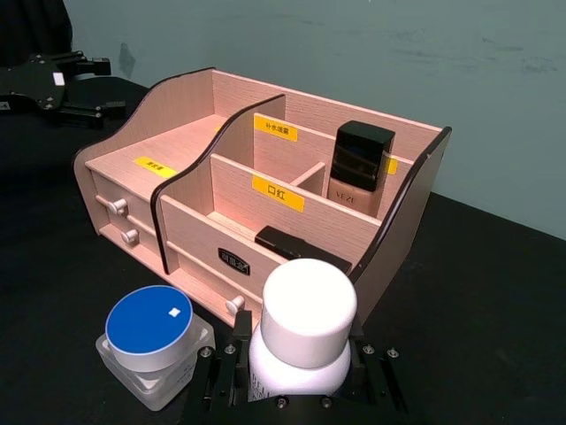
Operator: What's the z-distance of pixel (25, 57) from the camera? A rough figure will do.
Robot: The distance from the camera to pixel (25, 57) is 85 cm.
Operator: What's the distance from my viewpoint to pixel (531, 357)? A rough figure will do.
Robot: From the viewpoint of this photo, pixel (531, 357) is 27 cm away.
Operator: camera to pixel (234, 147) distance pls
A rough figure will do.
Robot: In camera coordinates, pixel (234, 147) has a depth of 32 cm.
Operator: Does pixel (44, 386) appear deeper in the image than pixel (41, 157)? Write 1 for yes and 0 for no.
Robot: 0
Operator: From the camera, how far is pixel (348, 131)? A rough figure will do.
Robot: The depth at pixel (348, 131) is 25 cm.
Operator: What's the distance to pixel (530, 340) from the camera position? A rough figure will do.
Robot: From the lens, pixel (530, 340) is about 28 cm away.
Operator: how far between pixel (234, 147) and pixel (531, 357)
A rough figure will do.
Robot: The Euclidean distance from pixel (234, 147) to pixel (531, 357) measures 30 cm.
